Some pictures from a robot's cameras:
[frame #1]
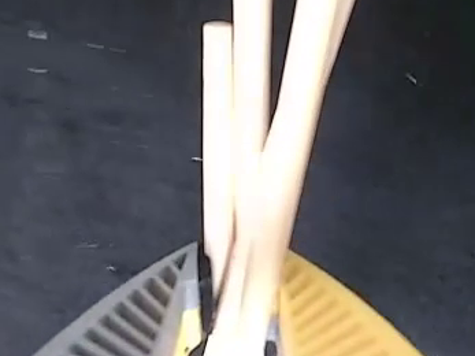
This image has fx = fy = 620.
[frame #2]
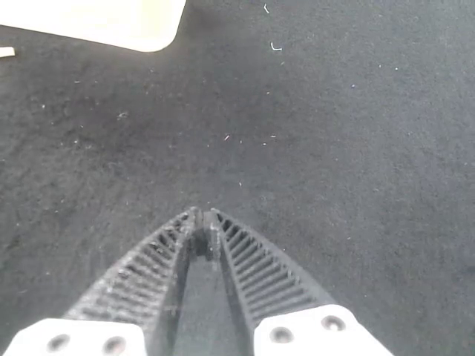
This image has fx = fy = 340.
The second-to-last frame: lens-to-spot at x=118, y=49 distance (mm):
160
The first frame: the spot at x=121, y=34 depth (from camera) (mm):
159
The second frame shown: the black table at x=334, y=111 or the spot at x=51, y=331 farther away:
black table at x=334, y=111
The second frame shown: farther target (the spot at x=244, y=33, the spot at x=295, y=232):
spot at x=244, y=33
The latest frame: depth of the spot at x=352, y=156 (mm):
189
